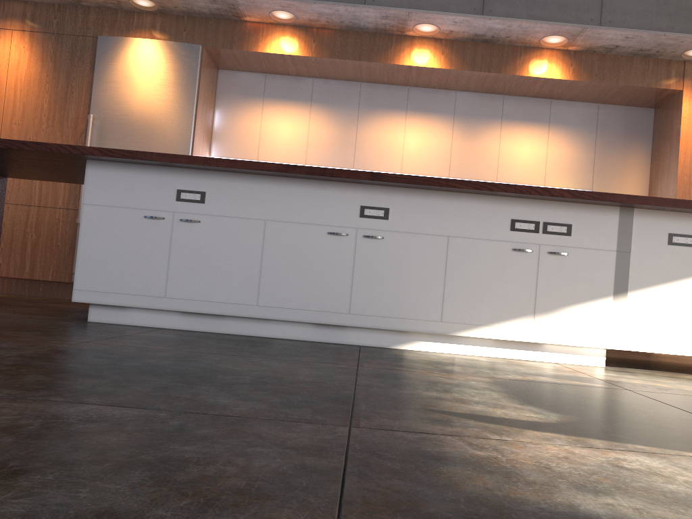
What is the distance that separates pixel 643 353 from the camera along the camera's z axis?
16.4ft

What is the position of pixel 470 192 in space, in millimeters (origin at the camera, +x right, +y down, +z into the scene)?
(550, -449, 3342)

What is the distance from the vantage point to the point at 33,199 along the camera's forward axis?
5.47 metres

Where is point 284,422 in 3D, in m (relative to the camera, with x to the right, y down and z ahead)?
(-0.19, 0.33, 1.31)

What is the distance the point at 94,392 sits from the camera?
1.45 meters

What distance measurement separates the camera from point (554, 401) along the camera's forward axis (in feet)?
6.37

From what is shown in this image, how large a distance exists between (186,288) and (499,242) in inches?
70.0

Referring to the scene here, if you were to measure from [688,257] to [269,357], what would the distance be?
7.98 feet

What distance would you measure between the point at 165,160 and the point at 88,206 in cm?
54

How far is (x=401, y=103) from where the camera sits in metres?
6.08

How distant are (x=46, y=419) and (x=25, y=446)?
19cm

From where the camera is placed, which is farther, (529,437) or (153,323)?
(153,323)

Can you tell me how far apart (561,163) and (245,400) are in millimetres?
5278

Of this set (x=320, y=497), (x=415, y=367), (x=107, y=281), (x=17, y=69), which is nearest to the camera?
(x=320, y=497)

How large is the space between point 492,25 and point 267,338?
3544mm

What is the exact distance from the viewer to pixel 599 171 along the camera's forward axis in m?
6.07

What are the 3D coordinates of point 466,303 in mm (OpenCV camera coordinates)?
(534, 175, 3355)

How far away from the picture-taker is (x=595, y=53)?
219 inches

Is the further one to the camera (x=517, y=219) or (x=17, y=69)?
(x=17, y=69)

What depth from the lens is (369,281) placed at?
3.35 m

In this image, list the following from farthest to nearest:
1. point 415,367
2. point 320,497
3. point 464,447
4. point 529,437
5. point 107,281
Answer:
point 107,281 → point 415,367 → point 529,437 → point 464,447 → point 320,497

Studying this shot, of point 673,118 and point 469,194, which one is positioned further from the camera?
point 673,118

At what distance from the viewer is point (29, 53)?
552 cm
